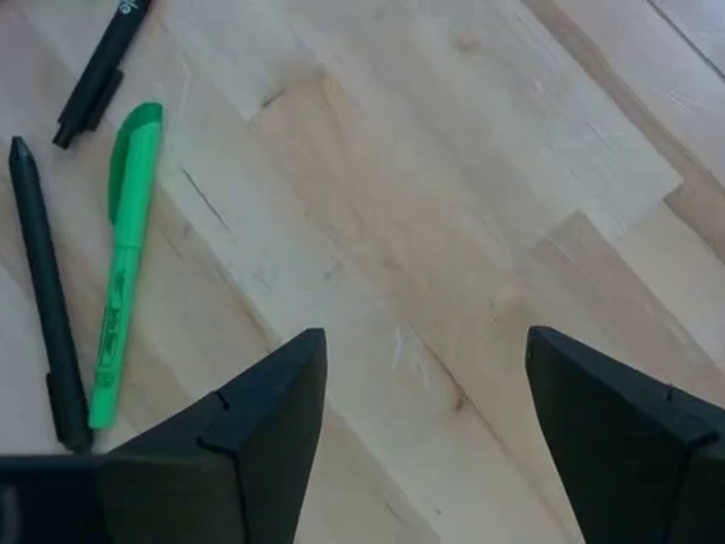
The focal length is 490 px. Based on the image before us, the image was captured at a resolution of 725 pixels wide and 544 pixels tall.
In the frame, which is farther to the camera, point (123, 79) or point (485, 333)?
point (123, 79)

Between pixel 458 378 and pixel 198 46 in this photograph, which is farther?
pixel 198 46

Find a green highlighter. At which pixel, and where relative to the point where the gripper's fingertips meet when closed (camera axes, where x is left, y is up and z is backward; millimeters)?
(127, 257), offset (117, 25, -107)

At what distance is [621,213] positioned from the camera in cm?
20.7

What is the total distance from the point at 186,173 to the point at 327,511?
0.159 meters

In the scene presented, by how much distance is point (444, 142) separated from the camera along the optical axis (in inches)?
8.52

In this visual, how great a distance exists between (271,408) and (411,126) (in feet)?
0.574

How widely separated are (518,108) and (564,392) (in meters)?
0.164

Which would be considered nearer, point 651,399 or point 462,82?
point 651,399

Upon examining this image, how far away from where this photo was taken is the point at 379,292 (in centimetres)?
21.2

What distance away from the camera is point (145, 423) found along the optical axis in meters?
0.214

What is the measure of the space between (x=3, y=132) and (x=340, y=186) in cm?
15.6

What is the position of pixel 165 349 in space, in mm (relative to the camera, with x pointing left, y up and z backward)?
(84, -34, -216)

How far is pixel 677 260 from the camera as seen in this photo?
20.3 centimetres

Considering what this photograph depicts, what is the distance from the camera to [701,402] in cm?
6.6

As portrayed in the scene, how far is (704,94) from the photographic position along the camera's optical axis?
8.23 inches

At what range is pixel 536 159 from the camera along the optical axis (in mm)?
212

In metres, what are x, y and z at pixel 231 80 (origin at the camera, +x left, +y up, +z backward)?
(0.059, 0.087, -0.227)
